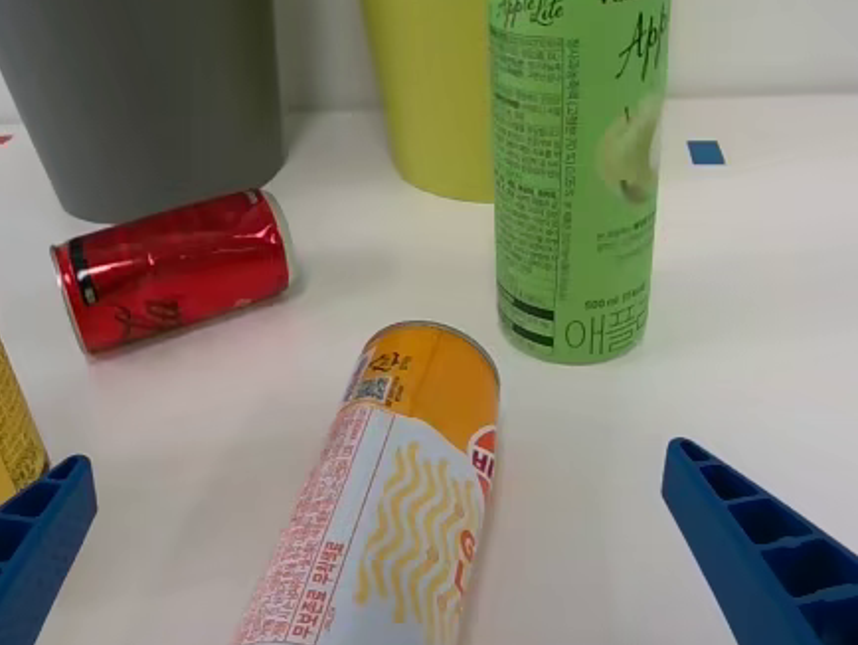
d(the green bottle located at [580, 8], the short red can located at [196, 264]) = 19.7 centimeters
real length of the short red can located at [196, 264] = 10.1 centimeters
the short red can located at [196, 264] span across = 5.3 centimeters
